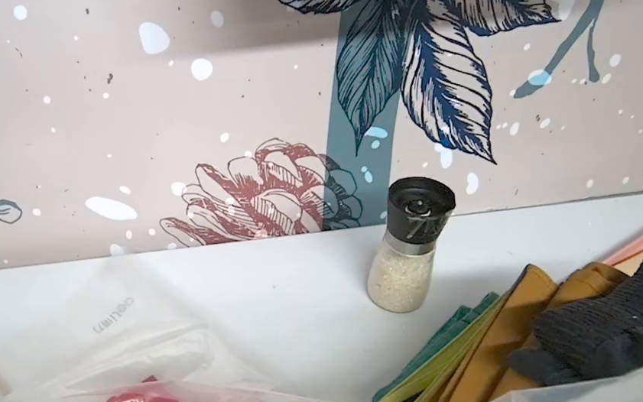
The camera is separated from the point at 301,252 by 669 millimeters.
In this photo, of the point at 459,348 and the point at 346,170, the more distant one is the point at 346,170.
Between the point at 371,299 and the point at 530,304, the one that lies farther from the camera is the point at 371,299.
Of the point at 473,328 and the point at 348,273, the camera is closer to the point at 473,328.
A straight line from the point at 301,252 to the point at 530,304 would be 294 millimeters long.
The actual distance between the point at 459,348 and the point at 348,273 is close to 217 millimeters.
